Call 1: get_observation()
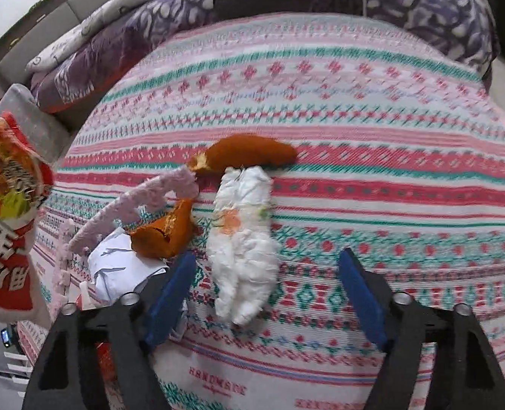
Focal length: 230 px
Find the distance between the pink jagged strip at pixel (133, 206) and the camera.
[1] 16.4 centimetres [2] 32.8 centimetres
1
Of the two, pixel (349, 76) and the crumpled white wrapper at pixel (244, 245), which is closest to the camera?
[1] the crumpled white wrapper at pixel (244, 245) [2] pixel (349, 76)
1
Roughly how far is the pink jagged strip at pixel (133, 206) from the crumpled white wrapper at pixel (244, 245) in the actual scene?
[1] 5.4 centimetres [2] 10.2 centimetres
2
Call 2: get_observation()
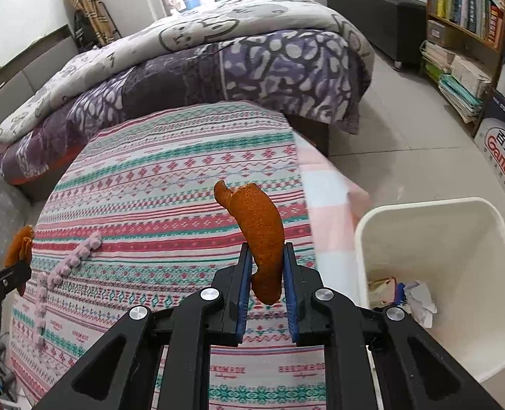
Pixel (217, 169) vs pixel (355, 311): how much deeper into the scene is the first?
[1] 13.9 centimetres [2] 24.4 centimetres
2
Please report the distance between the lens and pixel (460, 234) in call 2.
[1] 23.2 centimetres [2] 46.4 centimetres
1
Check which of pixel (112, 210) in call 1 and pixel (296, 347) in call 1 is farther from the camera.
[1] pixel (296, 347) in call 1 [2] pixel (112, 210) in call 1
2
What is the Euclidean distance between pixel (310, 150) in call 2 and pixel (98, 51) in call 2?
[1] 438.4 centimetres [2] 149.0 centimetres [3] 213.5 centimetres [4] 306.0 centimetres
3
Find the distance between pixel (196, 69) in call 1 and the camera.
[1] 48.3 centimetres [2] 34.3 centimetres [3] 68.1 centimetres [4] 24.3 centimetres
4
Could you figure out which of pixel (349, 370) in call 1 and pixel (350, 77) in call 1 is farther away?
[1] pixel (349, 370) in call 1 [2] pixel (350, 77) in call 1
2
